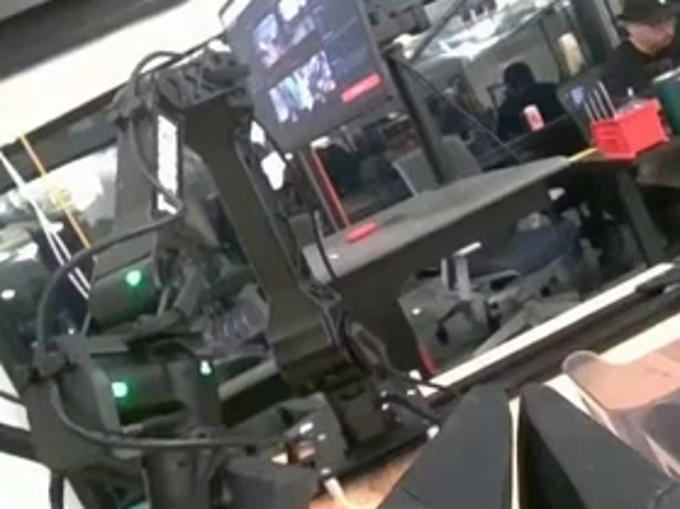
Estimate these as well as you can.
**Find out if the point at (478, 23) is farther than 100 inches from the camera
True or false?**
True

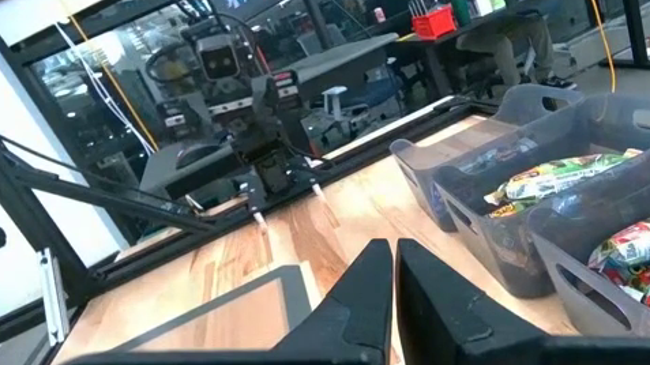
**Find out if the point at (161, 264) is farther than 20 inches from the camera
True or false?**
True

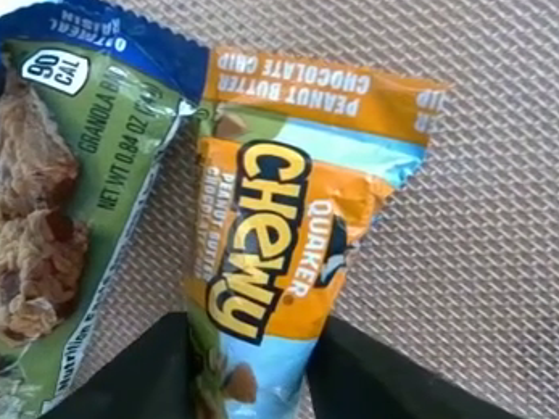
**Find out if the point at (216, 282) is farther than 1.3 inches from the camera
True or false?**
True

